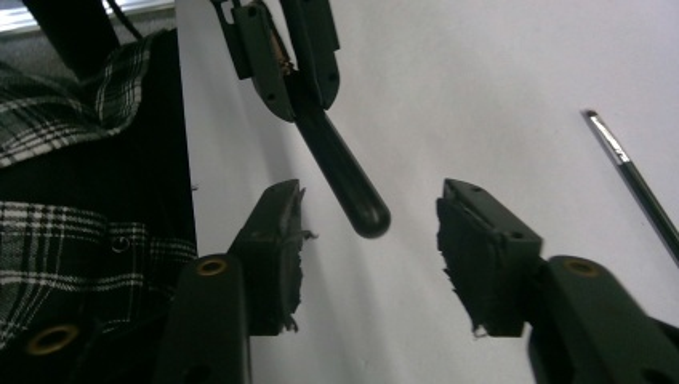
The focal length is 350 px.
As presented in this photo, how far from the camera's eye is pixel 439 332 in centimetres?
15.7

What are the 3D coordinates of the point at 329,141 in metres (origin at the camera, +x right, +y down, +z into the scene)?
(-0.003, -0.018, 0.122)

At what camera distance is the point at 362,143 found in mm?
191

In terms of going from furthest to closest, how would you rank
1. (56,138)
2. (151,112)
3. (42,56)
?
(42,56) > (151,112) > (56,138)

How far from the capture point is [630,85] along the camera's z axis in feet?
0.684

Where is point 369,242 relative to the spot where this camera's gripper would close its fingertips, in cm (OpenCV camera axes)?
(0.6, 1.8, 5.9)

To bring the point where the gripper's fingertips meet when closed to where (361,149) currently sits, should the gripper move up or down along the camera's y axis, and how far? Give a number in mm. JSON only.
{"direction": "up", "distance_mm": 29}

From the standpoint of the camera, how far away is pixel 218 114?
0.647 ft

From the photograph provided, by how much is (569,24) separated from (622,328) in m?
0.242

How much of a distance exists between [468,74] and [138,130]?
0.768ft

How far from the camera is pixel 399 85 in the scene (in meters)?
0.206

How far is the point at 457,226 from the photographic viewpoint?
8.9cm

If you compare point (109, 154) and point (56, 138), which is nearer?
point (56, 138)

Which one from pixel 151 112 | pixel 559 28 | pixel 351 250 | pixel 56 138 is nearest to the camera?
pixel 351 250

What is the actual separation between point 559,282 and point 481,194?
0.032 meters

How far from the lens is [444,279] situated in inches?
6.51

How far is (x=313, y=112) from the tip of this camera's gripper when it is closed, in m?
0.043

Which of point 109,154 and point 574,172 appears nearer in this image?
point 574,172

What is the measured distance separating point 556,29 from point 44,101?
0.325m

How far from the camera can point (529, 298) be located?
2.81 inches

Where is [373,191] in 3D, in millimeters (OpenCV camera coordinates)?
(11, 0, 114)

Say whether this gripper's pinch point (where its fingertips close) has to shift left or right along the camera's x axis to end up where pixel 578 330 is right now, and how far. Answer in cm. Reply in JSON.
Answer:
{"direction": "right", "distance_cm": 2.9}

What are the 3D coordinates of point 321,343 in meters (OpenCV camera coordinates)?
(-0.008, 0.068, 0.155)

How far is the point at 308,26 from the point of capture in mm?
116

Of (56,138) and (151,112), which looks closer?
(56,138)

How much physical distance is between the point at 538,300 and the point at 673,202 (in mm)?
178

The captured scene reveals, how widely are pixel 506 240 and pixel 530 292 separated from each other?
0.040 feet
